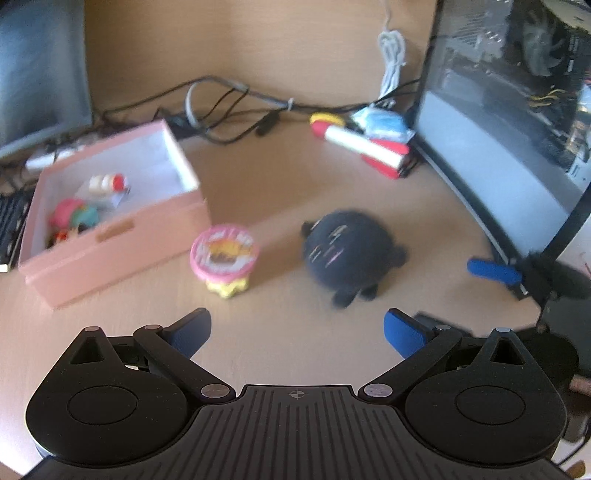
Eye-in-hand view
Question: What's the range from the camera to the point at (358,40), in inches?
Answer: 15.0

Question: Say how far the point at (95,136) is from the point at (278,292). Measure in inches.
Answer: 18.0

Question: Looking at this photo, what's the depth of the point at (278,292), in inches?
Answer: 9.6

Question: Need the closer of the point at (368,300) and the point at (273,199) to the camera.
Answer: point at (368,300)

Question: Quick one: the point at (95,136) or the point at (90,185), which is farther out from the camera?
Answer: point at (95,136)

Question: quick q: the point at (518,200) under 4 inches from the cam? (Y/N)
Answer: N.

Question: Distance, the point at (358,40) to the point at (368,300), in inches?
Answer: 17.2

